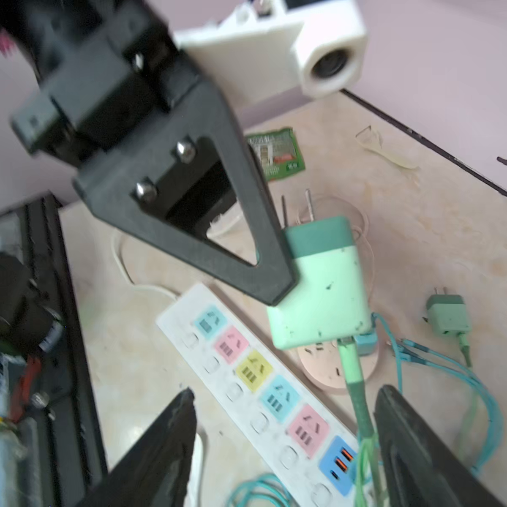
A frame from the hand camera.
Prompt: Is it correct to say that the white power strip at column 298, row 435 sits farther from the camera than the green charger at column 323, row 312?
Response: yes

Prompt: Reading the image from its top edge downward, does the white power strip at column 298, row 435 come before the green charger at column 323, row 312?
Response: no

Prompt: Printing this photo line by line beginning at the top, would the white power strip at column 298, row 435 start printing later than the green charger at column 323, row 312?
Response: yes

